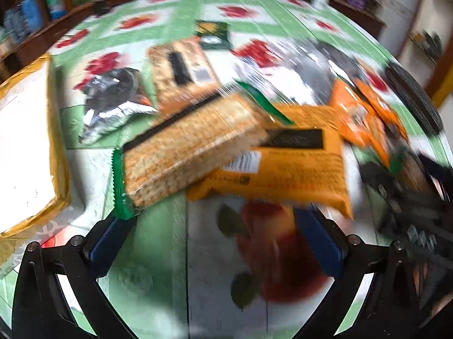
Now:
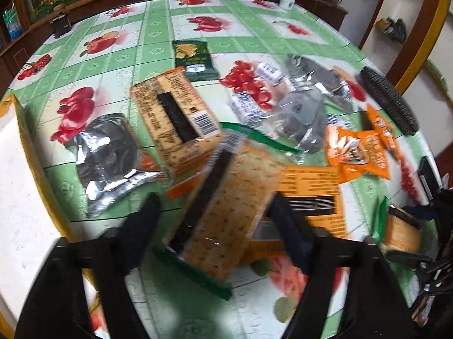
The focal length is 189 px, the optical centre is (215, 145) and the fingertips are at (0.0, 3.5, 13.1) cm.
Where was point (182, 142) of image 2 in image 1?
[176, 86]
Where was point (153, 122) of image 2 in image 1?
[156, 71]
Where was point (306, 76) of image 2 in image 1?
[317, 51]
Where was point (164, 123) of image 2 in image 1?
[166, 73]
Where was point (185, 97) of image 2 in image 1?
[192, 56]
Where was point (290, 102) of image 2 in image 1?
[290, 60]
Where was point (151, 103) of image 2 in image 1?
[161, 59]
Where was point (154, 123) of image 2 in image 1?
[157, 71]
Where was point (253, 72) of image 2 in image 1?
[266, 47]
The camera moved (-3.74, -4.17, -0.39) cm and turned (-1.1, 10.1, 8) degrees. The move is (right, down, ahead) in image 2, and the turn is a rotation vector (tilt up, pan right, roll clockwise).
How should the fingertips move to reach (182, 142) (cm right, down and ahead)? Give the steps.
Match in image 1: (176, 86)
Lens distortion: small
With the camera's turn undone = (176, 86) rotated by (1.1, -10.1, -8) degrees = (130, 87)
Shift in y = 87 − 142 = -55 px
Pixels from centre = 87 − 145 = -58 px
Depth = (focal length × move down − pixels from centre × move ahead) ÷ shift = (189 × (-4.17) − (-58) × (-0.39)) ÷ (-55) = (-788.13 − 22.62) ÷ (-55) = -810.75 ÷ (-55) = 14.7 cm
Right of the camera = (x − centre x) × depth ÷ focal length = (182 − 215) × 14.7 ÷ 189 = -2.6 cm
Down from the camera = (y − centre y) × depth ÷ focal length = (142 − 145) × 14.7 ÷ 189 = -0.2 cm
From the fingertips = (right, down, depth) − fingertips = (-2.6, -0.2, 14.7) − (0.0, 3.5, 13.1) = (-2.6, -3.7, 1.6) cm
Between the fingers? no
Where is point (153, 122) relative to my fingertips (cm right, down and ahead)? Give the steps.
Match in image 1: (156, 71)
Lens distortion: too large to triangulate
Depth ≈ 14.7 cm
Right of the camera ≈ -5.0 cm
Down from the camera ≈ -1.8 cm
From the fingertips = (right, down, depth) − fingertips = (-5.0, -1.8, 14.7) − (0.0, 3.5, 13.1) = (-5.0, -5.3, 1.6) cm
Between the fingers? no
